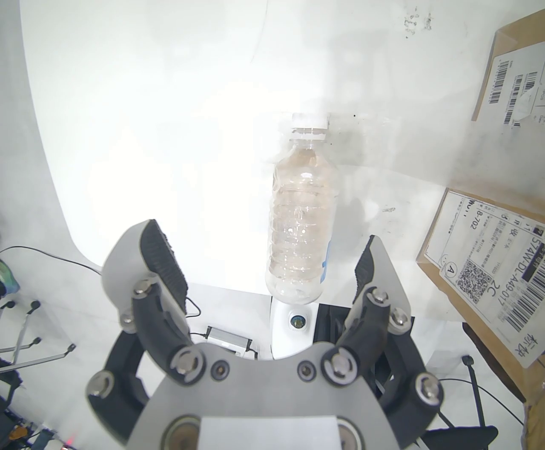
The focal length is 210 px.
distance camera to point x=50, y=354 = 1.679 metres.
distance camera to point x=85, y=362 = 1.611 metres.
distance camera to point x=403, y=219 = 0.222 metres.
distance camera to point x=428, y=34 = 0.152 metres.
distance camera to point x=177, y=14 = 0.169 metres.
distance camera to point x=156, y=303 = 0.077 metres.
